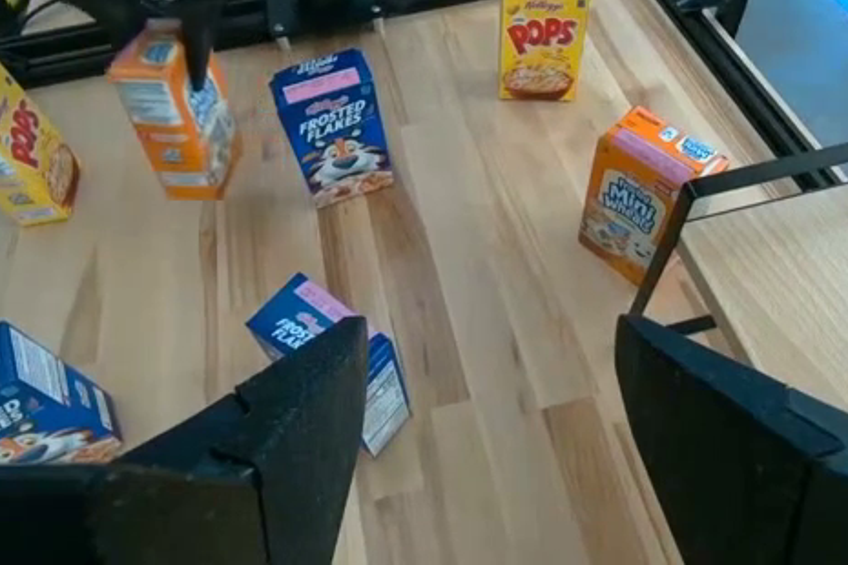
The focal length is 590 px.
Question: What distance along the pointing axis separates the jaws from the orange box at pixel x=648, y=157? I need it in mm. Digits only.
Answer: 270

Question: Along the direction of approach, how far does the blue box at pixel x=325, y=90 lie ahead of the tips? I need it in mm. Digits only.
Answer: 343

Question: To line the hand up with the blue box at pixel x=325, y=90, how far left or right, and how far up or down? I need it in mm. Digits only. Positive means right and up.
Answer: (-97, 6)

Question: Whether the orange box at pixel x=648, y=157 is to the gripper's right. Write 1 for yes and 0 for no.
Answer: 1

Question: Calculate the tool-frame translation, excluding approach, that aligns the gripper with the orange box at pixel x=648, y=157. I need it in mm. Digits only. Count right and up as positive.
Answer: (117, -27)

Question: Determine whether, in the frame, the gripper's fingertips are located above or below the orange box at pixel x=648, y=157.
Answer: below

